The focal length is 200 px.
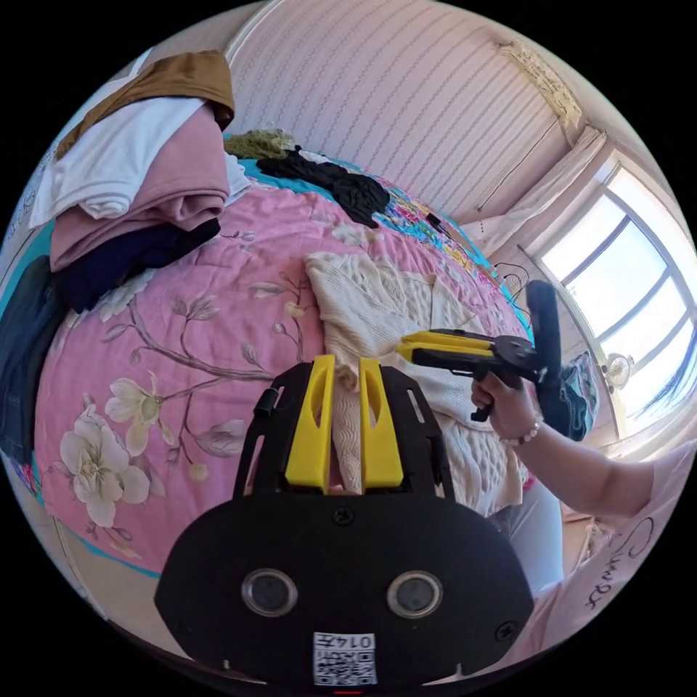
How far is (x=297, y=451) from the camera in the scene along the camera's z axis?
67 millimetres

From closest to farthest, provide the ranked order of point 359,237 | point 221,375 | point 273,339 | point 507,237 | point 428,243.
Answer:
point 221,375, point 273,339, point 359,237, point 428,243, point 507,237

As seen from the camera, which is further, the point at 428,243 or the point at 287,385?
the point at 428,243

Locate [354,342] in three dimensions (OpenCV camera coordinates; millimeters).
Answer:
(3, -13, 234)

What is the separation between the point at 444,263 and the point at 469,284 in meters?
0.139

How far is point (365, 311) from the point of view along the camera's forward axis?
27.9 cm

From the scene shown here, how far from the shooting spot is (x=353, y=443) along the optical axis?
0.169 m

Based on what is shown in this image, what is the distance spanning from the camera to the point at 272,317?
0.701ft

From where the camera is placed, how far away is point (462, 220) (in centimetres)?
139.0

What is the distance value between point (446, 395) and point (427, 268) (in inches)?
14.56

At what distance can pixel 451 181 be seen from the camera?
1123 mm

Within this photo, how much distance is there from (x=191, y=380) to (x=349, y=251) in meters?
0.347

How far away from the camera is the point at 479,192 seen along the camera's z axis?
1.150m

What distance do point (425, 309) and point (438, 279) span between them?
126 mm

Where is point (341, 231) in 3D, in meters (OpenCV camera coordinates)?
(-0.022, -0.264, 0.393)

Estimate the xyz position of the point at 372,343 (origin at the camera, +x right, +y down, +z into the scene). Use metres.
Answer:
(0.024, -0.012, 0.247)

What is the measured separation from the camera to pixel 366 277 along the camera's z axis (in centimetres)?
35.2

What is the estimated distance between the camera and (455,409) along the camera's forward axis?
25.7 cm

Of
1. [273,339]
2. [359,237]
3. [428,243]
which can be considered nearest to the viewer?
[273,339]

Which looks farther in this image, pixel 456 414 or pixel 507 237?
pixel 507 237

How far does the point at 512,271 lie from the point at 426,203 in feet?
3.018

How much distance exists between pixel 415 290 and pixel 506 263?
1675 mm

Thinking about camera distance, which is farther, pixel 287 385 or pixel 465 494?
pixel 465 494
